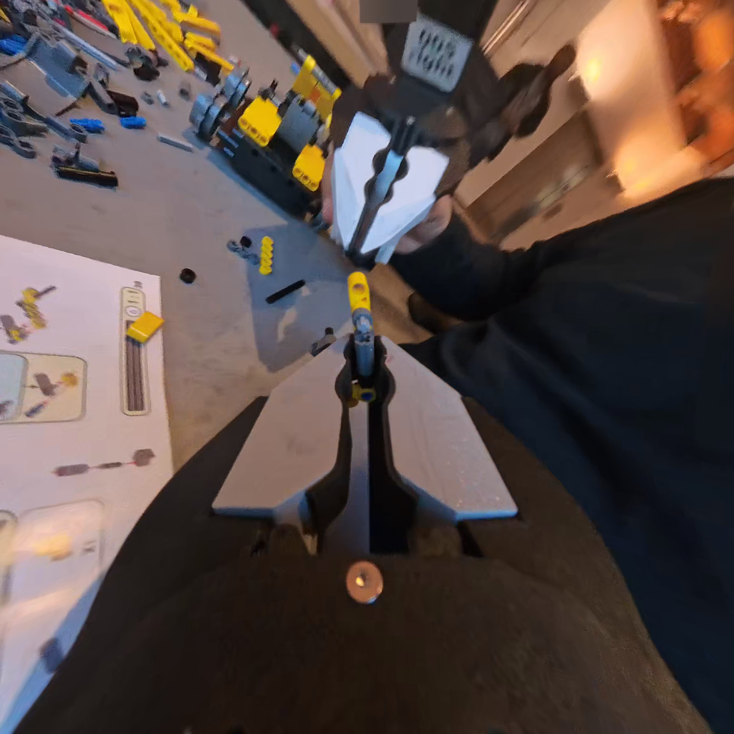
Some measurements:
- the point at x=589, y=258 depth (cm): 27.9
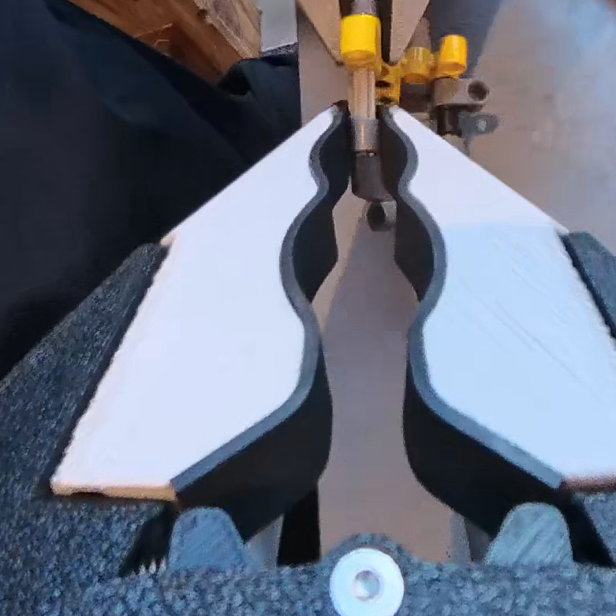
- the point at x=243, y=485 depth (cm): 7.3
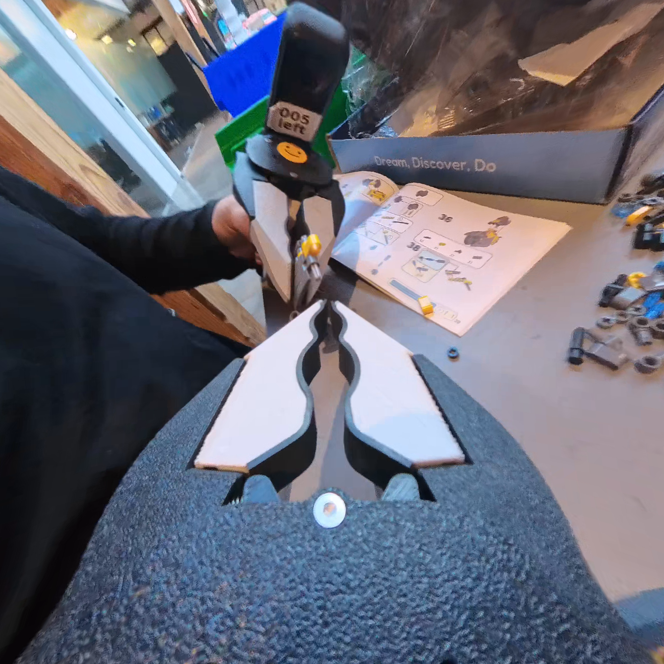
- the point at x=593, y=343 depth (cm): 16.0
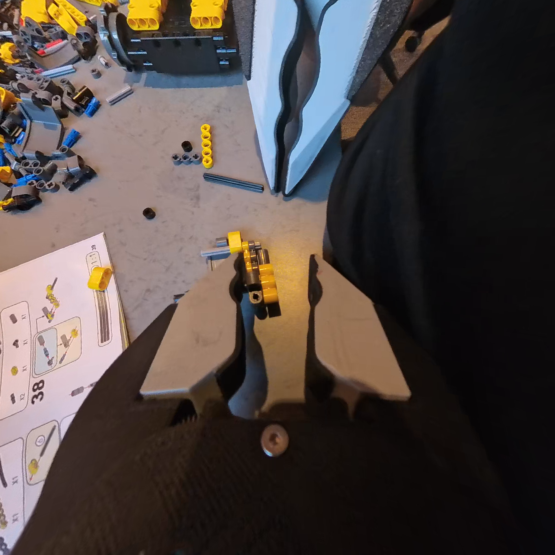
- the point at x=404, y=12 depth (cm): 10.7
